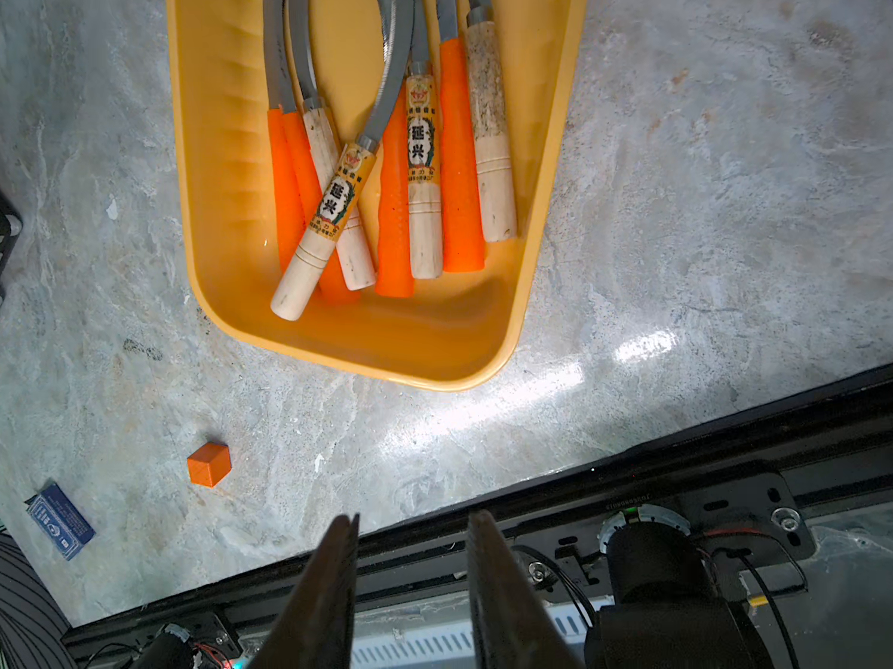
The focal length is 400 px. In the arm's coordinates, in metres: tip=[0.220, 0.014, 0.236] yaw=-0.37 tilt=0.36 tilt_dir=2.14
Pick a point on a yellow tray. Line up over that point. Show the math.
Yellow tray: at (439, 339)
Spot straight below the gripper: (494, 303)
Error right in the image ≈ -0.037 m
Error up in the image ≈ -0.025 m
Image right, in the arm's axes = (cos(yaw), sin(yaw)) = (cos(-0.37), sin(-0.37)) = (0.932, -0.362)
Image up, in the arm's axes = (-sin(yaw), cos(yaw)) = (0.362, 0.932)
Move = error right * image right + error up * image up = -0.037 * (0.932, -0.362) + (-0.025) * (0.362, 0.932) = (-0.044, -0.010) m
New position = tip + move = (0.220, 0.014) + (-0.044, -0.010) = (0.176, 0.004) m
Length of the move = sqrt((-0.044)^2 + (-0.010)^2) = 0.045 m
Already lined up (within 0.02 m)? 0.045 >= 0.02, so no
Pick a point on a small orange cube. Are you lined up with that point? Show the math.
Small orange cube: at (208, 466)
Spot straight below the gripper: (494, 303)
Error right in the image ≈ -0.278 m
Error up in the image ≈ -0.183 m
Image right, in the arm's axes = (cos(yaw), sin(yaw)) = (cos(-0.37), sin(-0.37)) = (0.932, -0.362)
Image up, in the arm's axes = (-sin(yaw), cos(yaw)) = (0.362, 0.932)
Move = error right * image right + error up * image up = -0.278 * (0.932, -0.362) + (-0.183) * (0.362, 0.932) = (-0.325, -0.070) m
New position = tip + move = (0.220, 0.014) + (-0.325, -0.070) = (-0.105, -0.056) m
Length of the move = sqrt((-0.325)^2 + (-0.070)^2) = 0.332 m
Lined up (within 0.02 m)? 0.332 >= 0.02, so no
